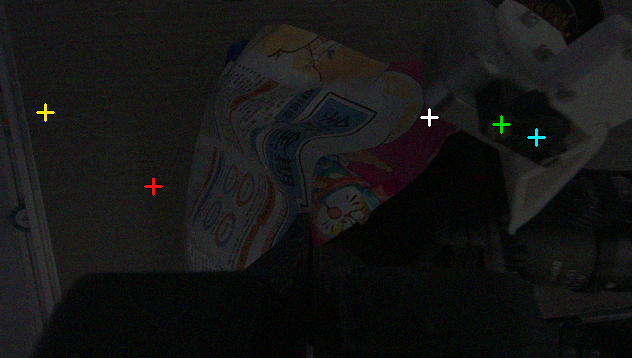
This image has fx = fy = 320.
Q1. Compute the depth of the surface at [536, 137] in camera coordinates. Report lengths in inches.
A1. Somewhere near 3.6 inches.

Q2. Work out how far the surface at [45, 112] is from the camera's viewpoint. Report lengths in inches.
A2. Somewhere near 15.4 inches.

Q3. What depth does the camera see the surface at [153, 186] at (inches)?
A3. About 16.5 inches from the camera.

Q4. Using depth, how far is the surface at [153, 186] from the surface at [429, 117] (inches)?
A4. Close to 14.9 inches.

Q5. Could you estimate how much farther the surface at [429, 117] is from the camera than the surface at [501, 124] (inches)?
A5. Around 2.6 inches deeper.

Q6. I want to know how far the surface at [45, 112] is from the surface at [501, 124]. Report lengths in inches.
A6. The distance is about 19.4 inches.

